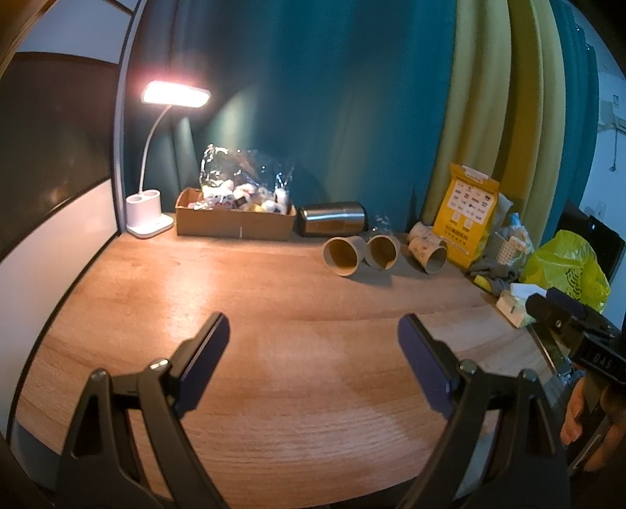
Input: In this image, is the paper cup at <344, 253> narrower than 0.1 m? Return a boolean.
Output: True
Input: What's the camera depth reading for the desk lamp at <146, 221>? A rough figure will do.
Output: 0.44 m.
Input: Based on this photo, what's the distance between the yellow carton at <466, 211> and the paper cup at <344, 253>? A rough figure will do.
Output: 0.36 m.
